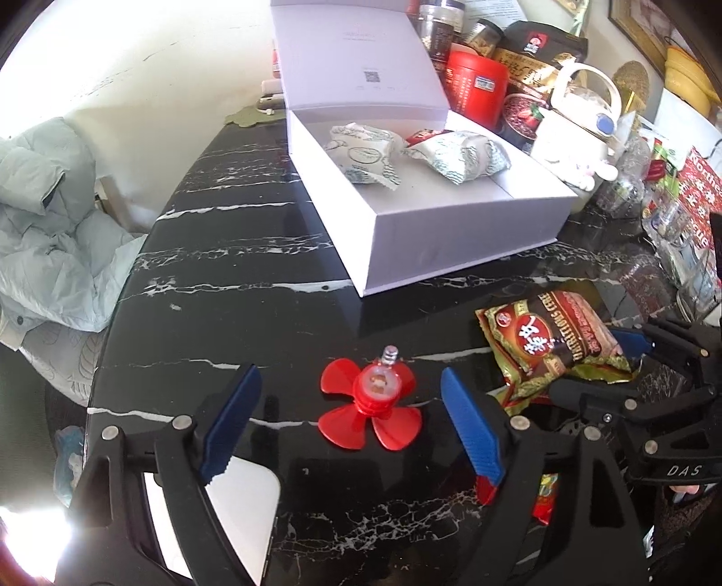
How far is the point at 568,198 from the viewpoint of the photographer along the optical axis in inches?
7.17

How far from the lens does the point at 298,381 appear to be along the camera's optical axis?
13.6cm

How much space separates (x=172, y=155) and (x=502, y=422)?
29.83 inches

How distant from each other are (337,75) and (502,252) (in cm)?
27.5

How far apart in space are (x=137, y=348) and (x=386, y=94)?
0.364 meters

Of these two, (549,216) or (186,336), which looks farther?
(549,216)

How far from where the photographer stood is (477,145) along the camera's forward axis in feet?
0.789

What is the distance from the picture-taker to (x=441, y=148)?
9.89 inches

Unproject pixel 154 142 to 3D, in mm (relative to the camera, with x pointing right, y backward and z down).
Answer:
(-482, -474, -355)

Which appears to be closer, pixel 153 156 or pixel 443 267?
pixel 443 267

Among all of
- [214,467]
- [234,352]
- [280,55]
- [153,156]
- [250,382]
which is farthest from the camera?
[153,156]

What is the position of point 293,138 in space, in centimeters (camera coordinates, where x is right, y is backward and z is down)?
(-6.5, -26.5, -16.4)

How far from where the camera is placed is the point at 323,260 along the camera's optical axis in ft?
0.626

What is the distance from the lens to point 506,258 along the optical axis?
0.677 feet

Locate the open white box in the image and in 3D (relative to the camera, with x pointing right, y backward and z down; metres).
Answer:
(451,235), at (0.061, -0.160, -0.033)

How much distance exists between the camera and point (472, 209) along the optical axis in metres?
0.148

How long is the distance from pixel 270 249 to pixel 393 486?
171mm

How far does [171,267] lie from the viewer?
179 mm
